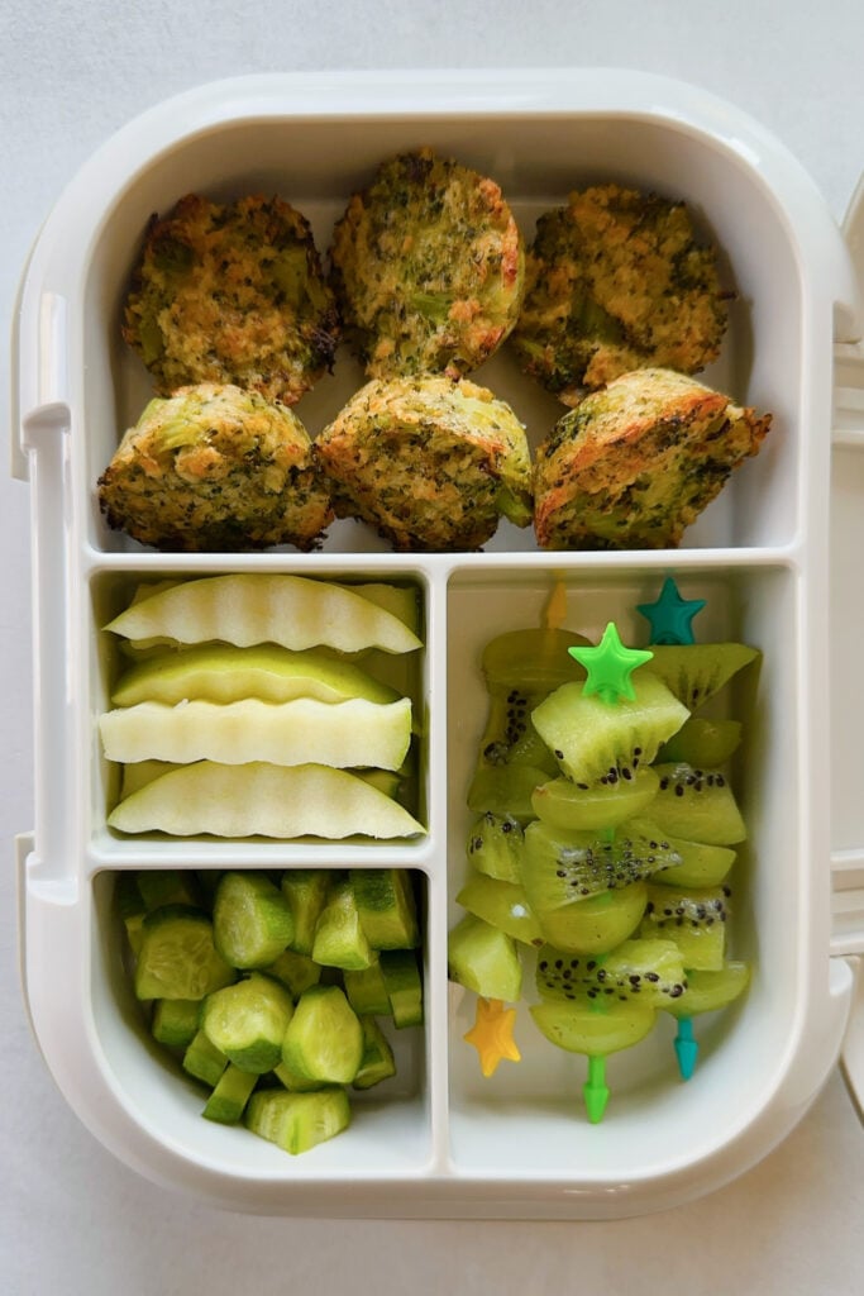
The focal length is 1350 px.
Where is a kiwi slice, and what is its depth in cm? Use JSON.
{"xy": [588, 862], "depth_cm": 25.6}
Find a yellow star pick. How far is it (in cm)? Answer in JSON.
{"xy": [492, 1034], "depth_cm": 26.7}
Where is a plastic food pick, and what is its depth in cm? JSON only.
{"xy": [610, 666], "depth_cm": 24.7}
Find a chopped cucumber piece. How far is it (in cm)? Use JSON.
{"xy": [299, 1118], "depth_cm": 25.7}
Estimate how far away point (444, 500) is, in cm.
25.0
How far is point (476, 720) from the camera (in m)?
0.281
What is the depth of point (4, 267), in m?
0.282
